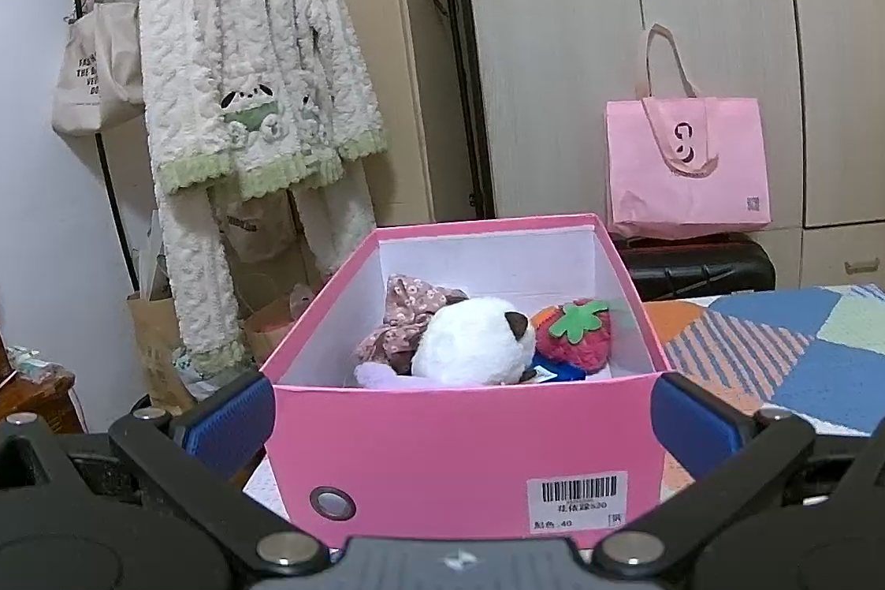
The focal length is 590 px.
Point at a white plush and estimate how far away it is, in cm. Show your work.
Location: (470, 345)
Endpoints: (420, 342), (534, 342)
Span in the image = 534 - 420 = 114 px
Real span: about 7.3 cm
Depth = focal length * real span / span in the image = 590 * 7.3 / 114 = 37.8 cm
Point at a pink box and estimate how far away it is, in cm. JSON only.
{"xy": [474, 463], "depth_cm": 26.0}
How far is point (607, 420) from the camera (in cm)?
24.7
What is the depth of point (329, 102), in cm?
117.7
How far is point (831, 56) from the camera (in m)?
1.026
